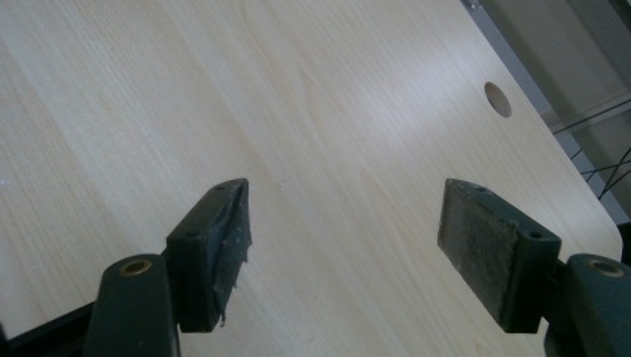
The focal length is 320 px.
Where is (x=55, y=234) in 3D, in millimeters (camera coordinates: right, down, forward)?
(-107, 23, 133)

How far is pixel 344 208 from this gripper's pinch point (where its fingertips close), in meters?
0.104

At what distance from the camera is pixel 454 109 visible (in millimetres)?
335

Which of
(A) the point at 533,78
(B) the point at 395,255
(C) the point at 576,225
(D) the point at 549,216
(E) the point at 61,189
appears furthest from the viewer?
(A) the point at 533,78

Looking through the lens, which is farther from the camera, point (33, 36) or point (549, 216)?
point (549, 216)

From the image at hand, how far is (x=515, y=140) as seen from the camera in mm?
383

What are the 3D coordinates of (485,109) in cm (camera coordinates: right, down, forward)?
(19.7, -8.0, 37.2)

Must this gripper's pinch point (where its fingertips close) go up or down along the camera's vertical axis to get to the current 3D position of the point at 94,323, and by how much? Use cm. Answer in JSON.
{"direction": "down", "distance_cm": 1.7}

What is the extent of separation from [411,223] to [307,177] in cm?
9.1

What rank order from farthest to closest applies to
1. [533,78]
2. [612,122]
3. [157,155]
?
[533,78], [612,122], [157,155]

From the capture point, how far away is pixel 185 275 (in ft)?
0.223

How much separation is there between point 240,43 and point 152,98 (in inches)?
2.98

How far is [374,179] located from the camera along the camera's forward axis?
23.9 cm

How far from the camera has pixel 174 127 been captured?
175 millimetres

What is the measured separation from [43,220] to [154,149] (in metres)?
0.055

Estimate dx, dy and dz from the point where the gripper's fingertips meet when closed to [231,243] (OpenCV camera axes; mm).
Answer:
(-31, 10, -28)

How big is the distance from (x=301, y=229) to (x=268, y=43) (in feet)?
0.445

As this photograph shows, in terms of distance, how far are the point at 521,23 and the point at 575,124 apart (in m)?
0.455

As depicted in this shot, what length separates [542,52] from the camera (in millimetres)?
1252

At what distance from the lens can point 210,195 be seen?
0.286 ft

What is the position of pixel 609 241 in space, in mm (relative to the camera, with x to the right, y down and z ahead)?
(383, 83, 418)

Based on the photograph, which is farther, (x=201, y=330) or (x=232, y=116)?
(x=232, y=116)

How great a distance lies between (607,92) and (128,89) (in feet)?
5.105

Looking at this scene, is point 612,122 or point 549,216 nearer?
point 549,216

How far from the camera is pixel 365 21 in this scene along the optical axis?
307 mm

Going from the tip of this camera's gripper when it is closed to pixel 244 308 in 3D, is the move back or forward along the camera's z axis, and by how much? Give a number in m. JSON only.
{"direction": "forward", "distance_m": 0.048}

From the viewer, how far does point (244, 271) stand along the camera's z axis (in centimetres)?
16.7
